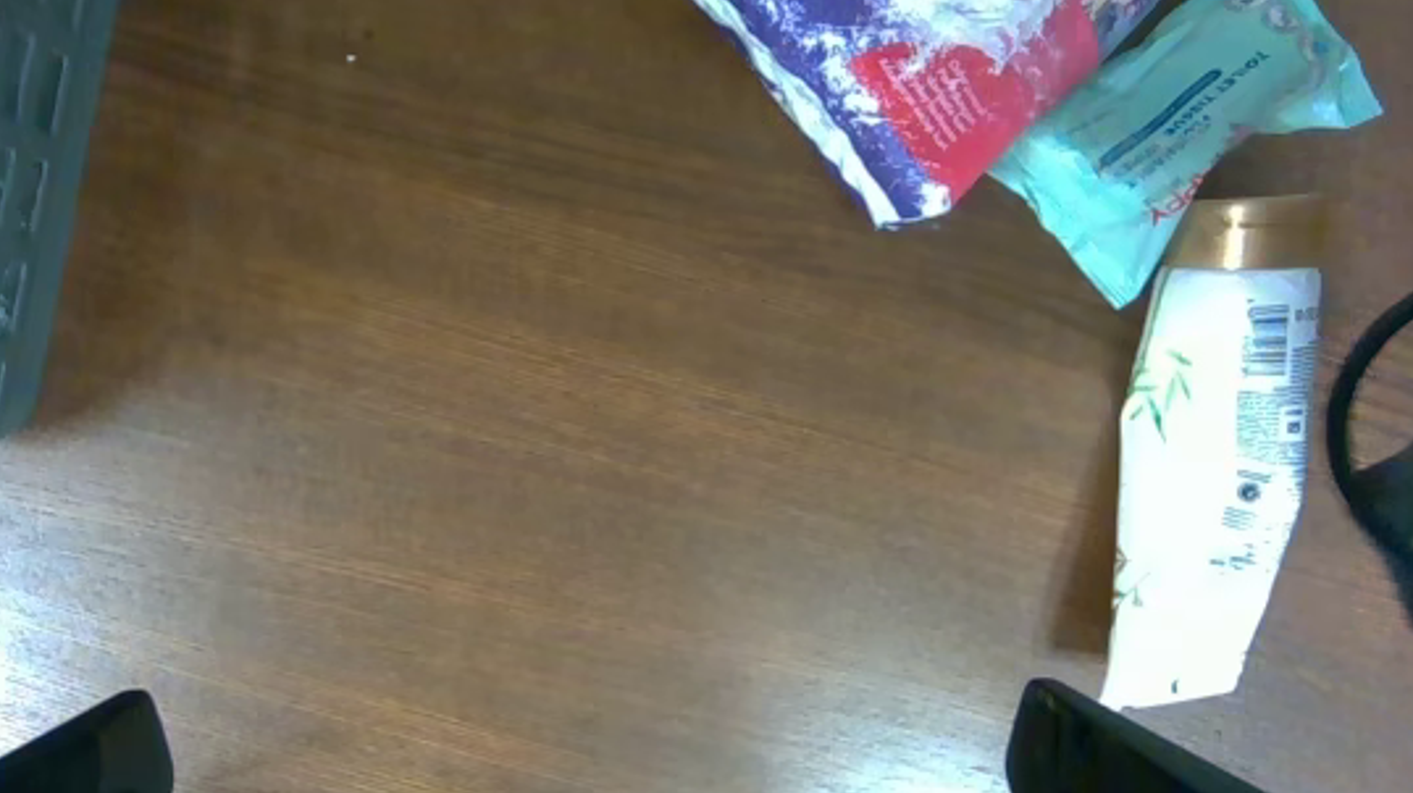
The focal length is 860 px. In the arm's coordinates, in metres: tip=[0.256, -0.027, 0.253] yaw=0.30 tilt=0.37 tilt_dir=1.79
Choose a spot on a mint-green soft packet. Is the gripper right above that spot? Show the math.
Mint-green soft packet: pixel (1243, 66)
Spot straight below the gripper: (573, 460)
Offset right in the picture ≈ 0.240 m
Offset up in the picture ≈ 0.150 m
Picture right, in the arm's axes = (cos(yaw), sin(yaw)) = (cos(0.30), sin(0.30)) = (0.955, 0.296)
Picture up, in the arm's axes = (-sin(yaw), cos(yaw)) = (-0.296, 0.955)
Move = offset right × picture right + offset up × picture up = 0.240 × (0.955, 0.296) + 0.150 × (-0.296, 0.955) = (0.185, 0.214) m
Target = tip + move = (0.256, -0.027) + (0.185, 0.214) = (0.441, 0.187) m
Length of the move = √(0.185² + 0.214²) = 0.283 m
Lined up (within 0.02 m)? 0.283 ≥ 0.02, so no
